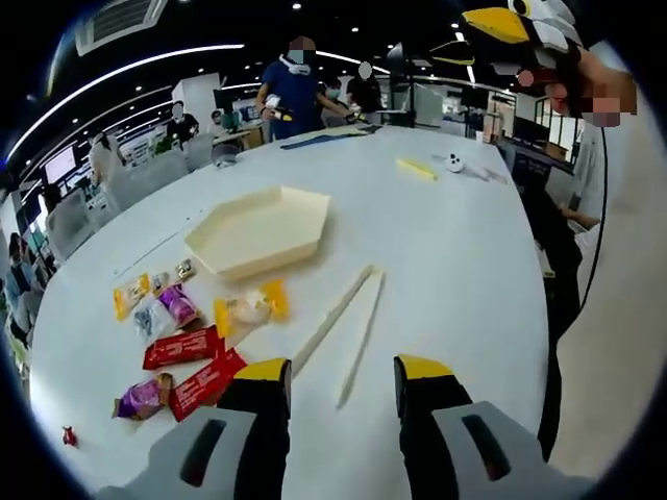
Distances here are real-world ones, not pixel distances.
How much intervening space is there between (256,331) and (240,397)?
117mm

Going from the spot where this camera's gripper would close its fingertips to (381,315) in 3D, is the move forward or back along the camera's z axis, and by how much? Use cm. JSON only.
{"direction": "forward", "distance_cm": 6.4}

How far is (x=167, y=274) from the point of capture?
0.806ft

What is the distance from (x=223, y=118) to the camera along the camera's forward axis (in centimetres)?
285.8

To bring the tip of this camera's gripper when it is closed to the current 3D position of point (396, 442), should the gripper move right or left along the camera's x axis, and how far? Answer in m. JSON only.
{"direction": "right", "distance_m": 0.040}

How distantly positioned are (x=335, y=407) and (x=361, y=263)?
15.5 cm

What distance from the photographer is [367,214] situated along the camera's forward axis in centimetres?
33.4

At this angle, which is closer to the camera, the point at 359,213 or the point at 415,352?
the point at 415,352

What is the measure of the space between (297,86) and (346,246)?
1.448 meters

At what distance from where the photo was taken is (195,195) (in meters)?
0.509

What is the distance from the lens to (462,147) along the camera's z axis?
2.938 feet

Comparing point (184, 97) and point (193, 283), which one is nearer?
point (193, 283)

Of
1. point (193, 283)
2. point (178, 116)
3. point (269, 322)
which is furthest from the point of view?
point (178, 116)

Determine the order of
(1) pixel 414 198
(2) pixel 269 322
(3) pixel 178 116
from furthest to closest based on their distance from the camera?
(3) pixel 178 116 → (1) pixel 414 198 → (2) pixel 269 322

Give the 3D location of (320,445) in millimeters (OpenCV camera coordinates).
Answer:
(-12, 123, 104)

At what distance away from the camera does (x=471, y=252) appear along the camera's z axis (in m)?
0.248

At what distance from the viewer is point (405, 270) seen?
23.1cm

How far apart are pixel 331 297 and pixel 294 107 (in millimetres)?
1488

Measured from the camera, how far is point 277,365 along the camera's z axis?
95 millimetres

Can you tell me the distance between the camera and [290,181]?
483 mm

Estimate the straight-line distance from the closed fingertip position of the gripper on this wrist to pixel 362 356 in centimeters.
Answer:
4.8

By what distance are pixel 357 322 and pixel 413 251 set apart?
0.396ft

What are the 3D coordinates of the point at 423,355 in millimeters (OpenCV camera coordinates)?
(67, 78, 153)

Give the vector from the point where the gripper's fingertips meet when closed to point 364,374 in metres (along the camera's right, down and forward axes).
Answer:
(0.021, 0.036, 0.021)

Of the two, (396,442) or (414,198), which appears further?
(414,198)

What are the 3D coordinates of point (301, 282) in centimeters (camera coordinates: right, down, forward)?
(-3.9, 2.7, 22.6)

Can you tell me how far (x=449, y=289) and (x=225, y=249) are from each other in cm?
28.1
